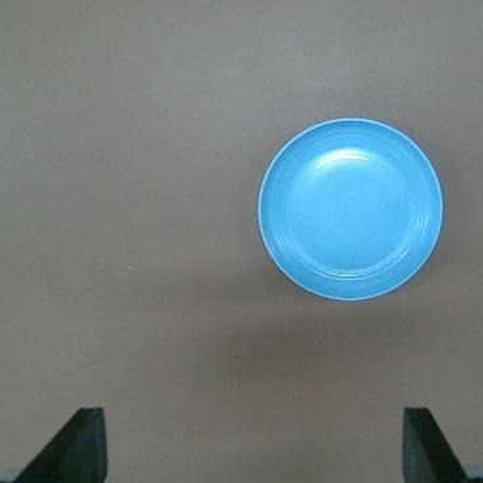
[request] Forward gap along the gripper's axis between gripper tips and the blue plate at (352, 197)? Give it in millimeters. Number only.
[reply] 403
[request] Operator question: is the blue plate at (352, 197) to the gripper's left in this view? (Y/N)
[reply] N.
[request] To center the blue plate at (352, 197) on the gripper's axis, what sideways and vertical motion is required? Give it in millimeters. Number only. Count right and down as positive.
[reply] (81, -62)
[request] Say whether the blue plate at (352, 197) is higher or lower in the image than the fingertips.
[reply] Higher.
